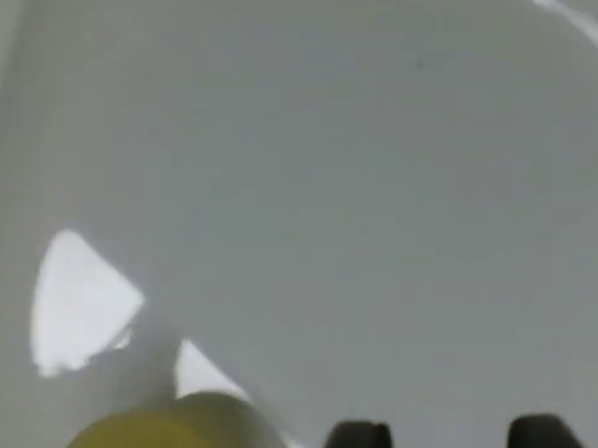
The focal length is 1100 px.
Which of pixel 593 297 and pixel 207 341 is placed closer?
pixel 593 297

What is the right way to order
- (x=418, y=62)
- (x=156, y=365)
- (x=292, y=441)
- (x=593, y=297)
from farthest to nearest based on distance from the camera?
(x=156, y=365), (x=292, y=441), (x=418, y=62), (x=593, y=297)

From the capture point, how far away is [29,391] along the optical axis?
359 mm

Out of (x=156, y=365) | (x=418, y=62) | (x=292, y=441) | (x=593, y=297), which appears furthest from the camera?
(x=156, y=365)

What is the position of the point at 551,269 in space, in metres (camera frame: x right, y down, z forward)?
(0.061, 0.011, 0.262)

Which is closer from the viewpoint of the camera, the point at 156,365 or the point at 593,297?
the point at 593,297

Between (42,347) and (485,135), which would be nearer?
(485,135)

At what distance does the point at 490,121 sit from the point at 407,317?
2.18 inches

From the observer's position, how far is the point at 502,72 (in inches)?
10.51

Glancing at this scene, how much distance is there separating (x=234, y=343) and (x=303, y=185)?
0.051 meters

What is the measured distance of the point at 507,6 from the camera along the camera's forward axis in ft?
0.874

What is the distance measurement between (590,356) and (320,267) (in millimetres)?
78

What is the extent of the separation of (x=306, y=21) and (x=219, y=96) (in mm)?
36

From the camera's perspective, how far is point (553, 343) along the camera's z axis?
263 millimetres

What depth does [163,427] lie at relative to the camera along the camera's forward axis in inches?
12.59

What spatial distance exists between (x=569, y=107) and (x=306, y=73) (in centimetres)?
7.6

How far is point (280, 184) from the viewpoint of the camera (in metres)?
0.305

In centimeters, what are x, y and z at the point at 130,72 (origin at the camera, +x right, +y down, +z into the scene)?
(-5.0, -4.5, 33.5)

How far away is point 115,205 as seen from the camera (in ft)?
1.112

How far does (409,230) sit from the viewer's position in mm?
283

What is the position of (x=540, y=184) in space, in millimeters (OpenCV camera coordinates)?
(58, -10, 262)

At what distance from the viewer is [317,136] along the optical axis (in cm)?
29.8

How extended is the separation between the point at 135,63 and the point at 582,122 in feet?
0.462
